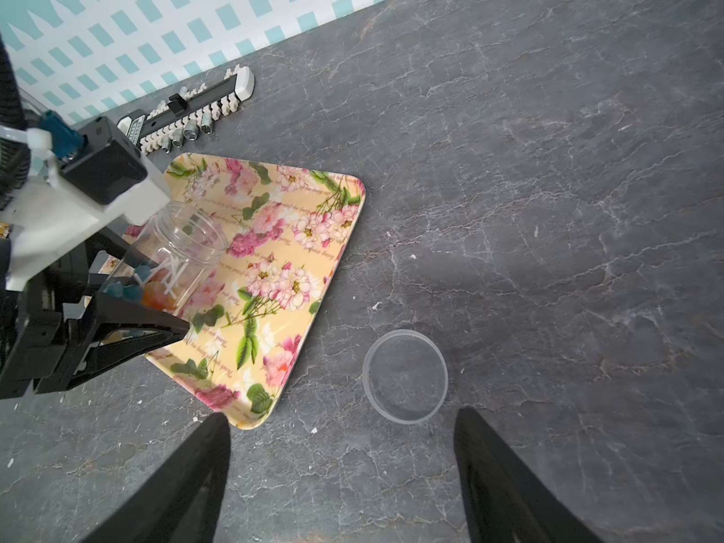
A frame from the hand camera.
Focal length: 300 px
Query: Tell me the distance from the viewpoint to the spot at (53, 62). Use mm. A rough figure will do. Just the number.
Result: 542
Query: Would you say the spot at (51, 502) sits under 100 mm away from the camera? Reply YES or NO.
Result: NO.
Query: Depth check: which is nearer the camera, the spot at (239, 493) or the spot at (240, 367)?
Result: spot at (239, 493)
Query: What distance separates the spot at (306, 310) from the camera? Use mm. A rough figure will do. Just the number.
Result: 254
